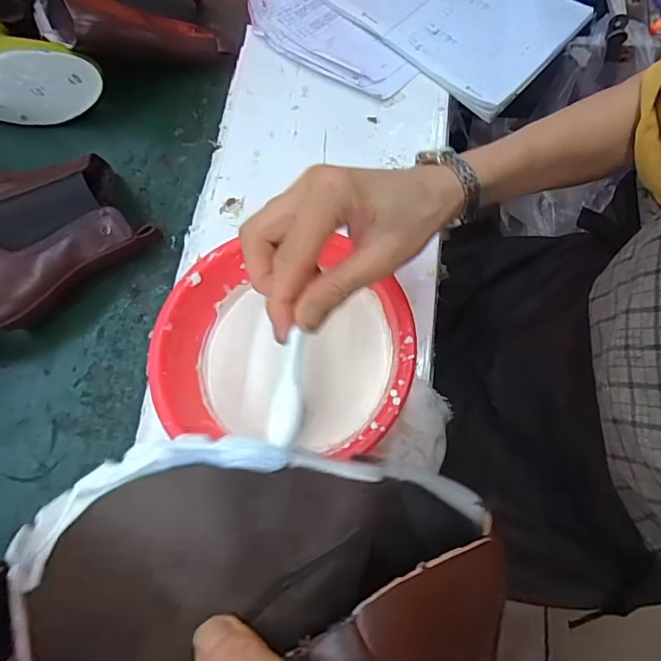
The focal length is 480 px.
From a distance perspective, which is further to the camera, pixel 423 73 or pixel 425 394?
pixel 423 73

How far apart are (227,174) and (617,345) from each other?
0.394 m

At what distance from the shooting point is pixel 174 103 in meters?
0.571

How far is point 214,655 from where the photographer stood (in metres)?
0.216

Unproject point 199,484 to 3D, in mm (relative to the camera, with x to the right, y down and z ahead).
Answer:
(-63, 75, 266)

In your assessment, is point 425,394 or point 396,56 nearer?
point 425,394

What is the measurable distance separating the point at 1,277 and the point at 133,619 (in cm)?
36.5

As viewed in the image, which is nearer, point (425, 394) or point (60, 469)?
point (425, 394)

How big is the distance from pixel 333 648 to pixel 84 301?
1.383 ft

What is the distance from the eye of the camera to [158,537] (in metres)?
0.251

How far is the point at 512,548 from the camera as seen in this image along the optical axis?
1.408 feet

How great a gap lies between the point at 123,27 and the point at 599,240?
1.771 ft

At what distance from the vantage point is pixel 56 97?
0.546m

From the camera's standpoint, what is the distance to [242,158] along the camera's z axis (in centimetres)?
49.6

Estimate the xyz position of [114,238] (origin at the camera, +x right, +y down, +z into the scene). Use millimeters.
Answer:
(-204, -93, 491)

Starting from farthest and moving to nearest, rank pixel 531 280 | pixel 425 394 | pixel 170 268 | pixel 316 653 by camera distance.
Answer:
1. pixel 170 268
2. pixel 531 280
3. pixel 425 394
4. pixel 316 653

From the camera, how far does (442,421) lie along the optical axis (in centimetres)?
40.9

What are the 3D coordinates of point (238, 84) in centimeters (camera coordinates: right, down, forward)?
(-9.9, -27.4, 52.1)

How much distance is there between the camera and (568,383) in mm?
380

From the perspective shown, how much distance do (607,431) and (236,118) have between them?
45.7 cm

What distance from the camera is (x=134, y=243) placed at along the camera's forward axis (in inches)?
19.34

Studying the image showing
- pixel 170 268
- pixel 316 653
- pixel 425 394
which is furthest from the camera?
pixel 170 268

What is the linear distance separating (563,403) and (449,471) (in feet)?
0.463
